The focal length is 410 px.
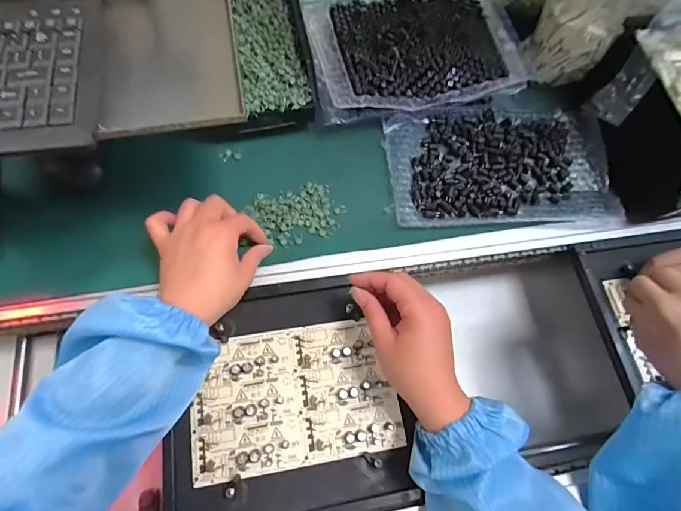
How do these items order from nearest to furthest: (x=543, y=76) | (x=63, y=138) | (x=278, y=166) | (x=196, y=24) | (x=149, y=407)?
(x=63, y=138) → (x=149, y=407) → (x=196, y=24) → (x=278, y=166) → (x=543, y=76)

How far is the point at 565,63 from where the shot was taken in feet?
1.798

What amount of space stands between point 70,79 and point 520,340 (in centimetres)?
58.5

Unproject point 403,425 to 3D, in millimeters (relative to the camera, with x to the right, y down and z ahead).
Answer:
(65, 174, 419)

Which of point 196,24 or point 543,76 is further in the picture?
point 543,76

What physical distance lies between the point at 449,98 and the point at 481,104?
0.222 feet

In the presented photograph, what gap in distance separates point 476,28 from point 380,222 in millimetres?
299

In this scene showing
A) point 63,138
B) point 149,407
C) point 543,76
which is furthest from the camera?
point 543,76

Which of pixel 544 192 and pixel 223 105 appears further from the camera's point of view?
pixel 544 192

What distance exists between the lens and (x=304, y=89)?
1.589 feet

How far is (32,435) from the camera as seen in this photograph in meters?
0.279

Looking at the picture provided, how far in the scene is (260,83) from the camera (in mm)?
476

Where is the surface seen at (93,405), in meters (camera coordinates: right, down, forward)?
(-0.185, 0.113, 0.306)

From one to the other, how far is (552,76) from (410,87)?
224 mm

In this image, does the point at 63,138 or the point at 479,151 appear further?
the point at 479,151

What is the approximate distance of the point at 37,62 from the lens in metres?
0.329

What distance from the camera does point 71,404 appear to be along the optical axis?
0.988 feet

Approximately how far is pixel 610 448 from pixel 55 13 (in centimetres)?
61.3

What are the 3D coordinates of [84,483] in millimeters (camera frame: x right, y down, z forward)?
(-193, 172, 309)

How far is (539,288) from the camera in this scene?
588 millimetres

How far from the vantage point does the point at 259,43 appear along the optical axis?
1.643 feet

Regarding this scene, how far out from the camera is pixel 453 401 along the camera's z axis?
1.167 feet

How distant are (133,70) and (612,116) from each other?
1.758 feet
